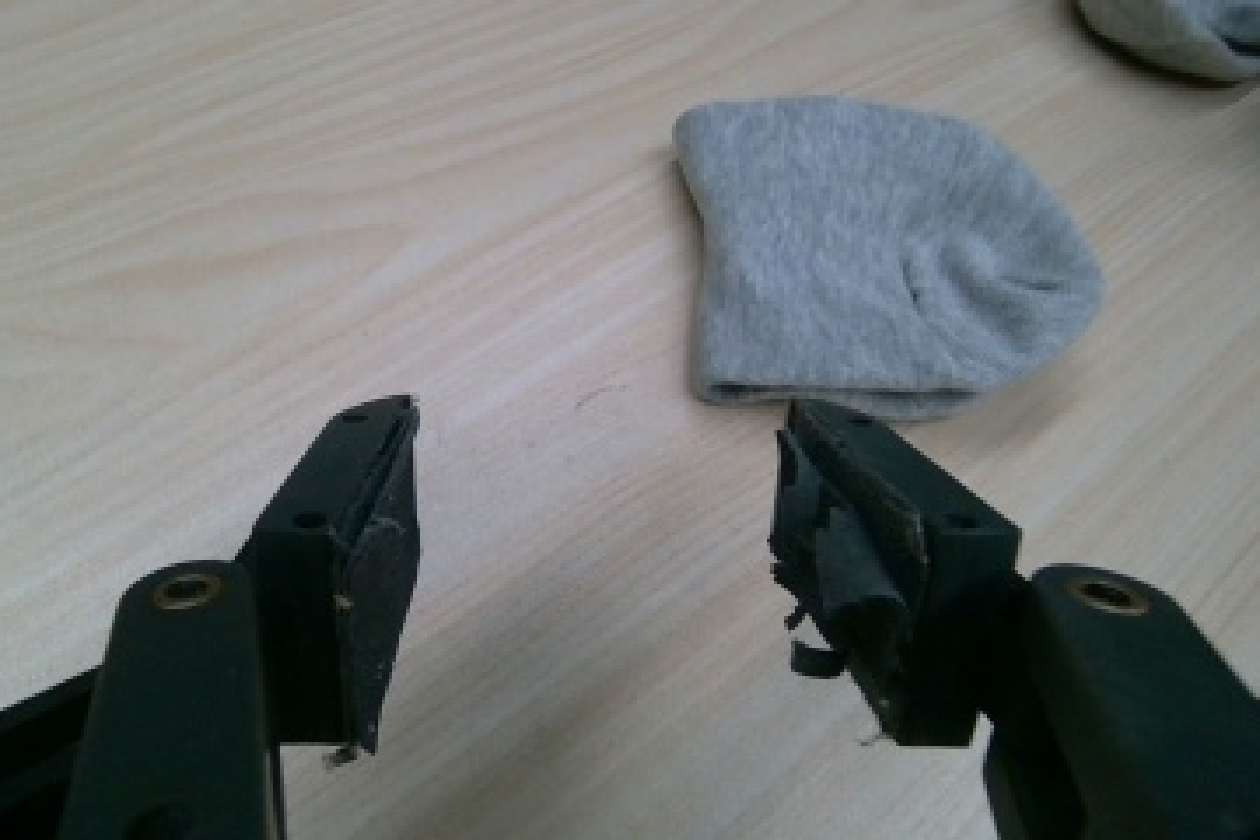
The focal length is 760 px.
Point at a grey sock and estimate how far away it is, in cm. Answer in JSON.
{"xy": [904, 281], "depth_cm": 16.7}
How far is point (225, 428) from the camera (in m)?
0.142
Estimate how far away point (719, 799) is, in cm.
11.7
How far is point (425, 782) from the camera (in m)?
0.114
